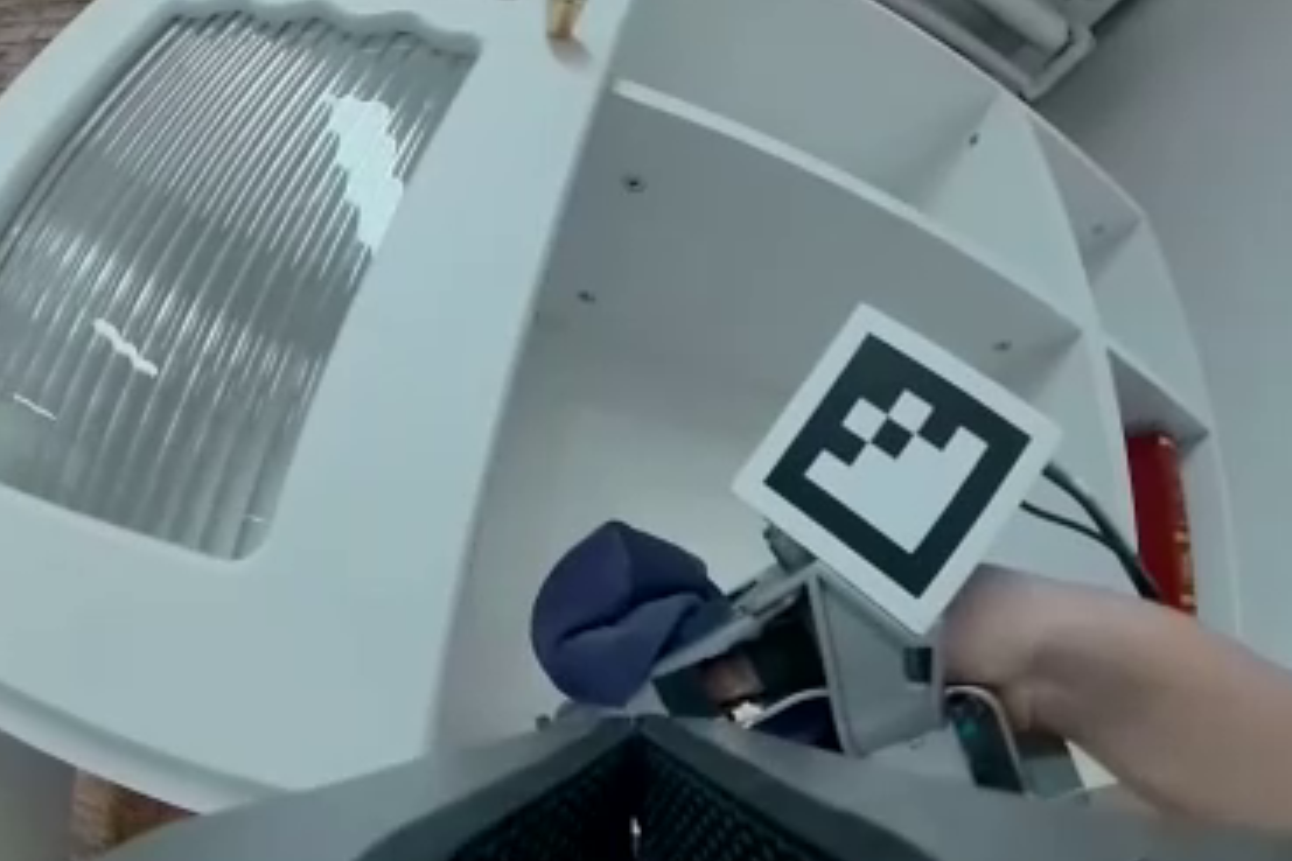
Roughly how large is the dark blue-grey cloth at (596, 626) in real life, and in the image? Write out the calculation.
True span ≈ 6.9 cm
Edge pixels: (543, 671), (685, 552)
Span in pixels = sqrt((685 - 543)^2 + (671 - 552)^2) = 185 px
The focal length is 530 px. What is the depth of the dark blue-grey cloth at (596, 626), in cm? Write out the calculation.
Distance = focal length * true span / span in pixels = 530 * 6.9 / 185 = 19.8 cm
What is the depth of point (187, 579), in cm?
12.1
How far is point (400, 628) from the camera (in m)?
0.13
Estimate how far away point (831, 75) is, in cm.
46.5
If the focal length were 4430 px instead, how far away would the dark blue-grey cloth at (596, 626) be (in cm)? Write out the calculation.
Distance = focal length * true span / span in pixels = 4430 * 6.9 / 185 = 165.2 cm
